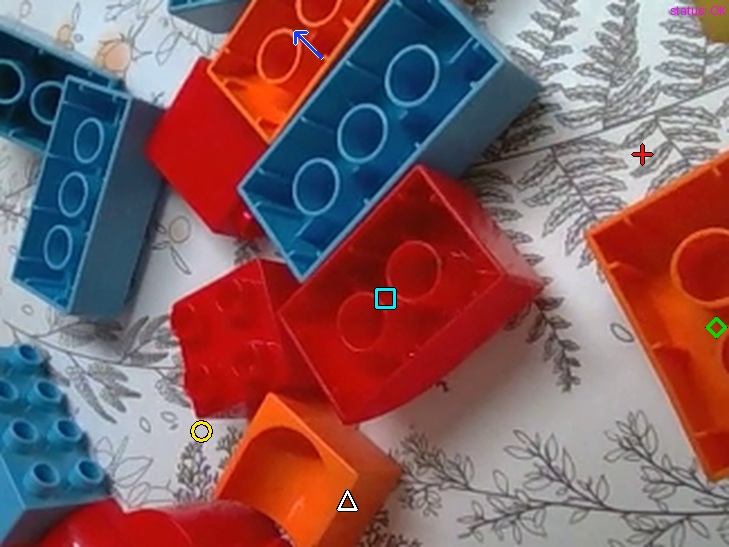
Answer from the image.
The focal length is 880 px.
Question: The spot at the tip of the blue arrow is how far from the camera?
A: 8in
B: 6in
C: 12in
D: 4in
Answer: A: 8in

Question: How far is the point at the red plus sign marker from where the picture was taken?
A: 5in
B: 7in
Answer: B: 7in

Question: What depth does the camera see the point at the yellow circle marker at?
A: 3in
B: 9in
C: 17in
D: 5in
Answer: B: 9in

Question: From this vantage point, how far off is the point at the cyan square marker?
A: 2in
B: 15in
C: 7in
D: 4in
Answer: C: 7in

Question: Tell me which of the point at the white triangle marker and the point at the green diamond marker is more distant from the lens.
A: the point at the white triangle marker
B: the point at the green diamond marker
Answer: A: the point at the white triangle marker

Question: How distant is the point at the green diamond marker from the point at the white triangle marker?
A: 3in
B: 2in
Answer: A: 3in

